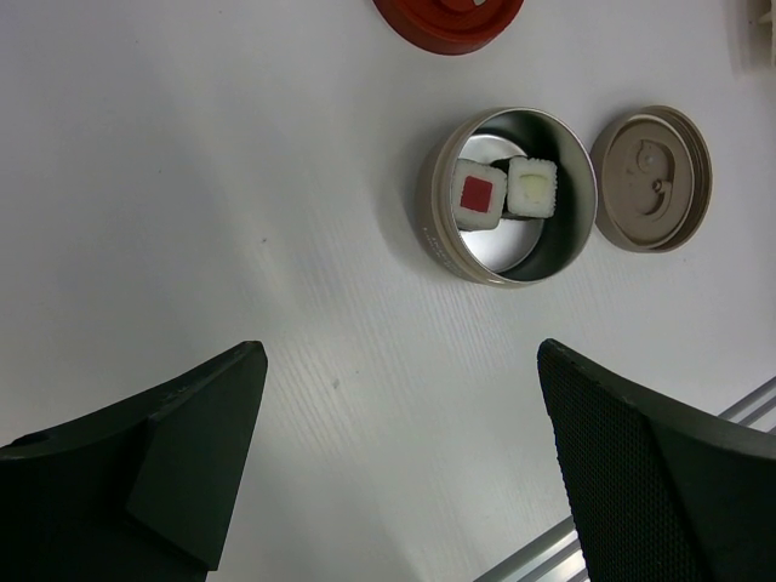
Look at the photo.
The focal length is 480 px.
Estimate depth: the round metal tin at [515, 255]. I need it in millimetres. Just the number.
348
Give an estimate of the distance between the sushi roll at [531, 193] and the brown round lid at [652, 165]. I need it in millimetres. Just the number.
142
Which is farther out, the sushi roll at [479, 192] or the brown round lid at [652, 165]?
brown round lid
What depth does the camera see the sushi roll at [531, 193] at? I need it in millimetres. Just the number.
322
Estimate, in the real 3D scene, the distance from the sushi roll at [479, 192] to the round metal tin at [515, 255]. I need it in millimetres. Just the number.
65
